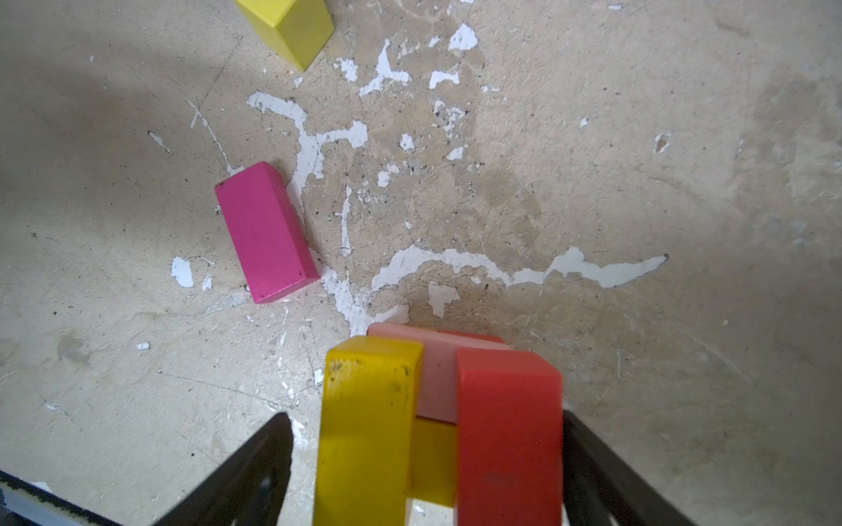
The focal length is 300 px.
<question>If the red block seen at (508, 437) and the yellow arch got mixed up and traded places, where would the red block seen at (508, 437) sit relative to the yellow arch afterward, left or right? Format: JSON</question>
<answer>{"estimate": "left"}</answer>
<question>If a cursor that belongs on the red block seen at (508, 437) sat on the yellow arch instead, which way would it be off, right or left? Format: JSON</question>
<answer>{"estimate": "left"}</answer>
